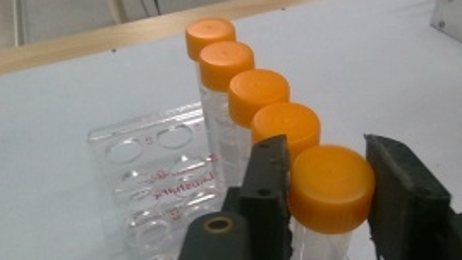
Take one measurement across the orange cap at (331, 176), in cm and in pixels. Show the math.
Physical size ≈ 2.1 cm
Edges: (331, 145), (331, 233)
Size in the image = 233 − 145 = 88 px
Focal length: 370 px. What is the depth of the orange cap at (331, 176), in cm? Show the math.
Depth = focal length × physical size ÷ size in the image = 370 × 2.1 ÷ 88 = 8.8 cm
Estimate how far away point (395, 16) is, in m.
0.44
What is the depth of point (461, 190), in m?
0.25
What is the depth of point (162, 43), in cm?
39.0
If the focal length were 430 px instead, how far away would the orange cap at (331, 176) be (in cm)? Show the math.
Depth = focal length × physical size ÷ size in the image = 430 × 2.1 ÷ 88 = 10.3 cm
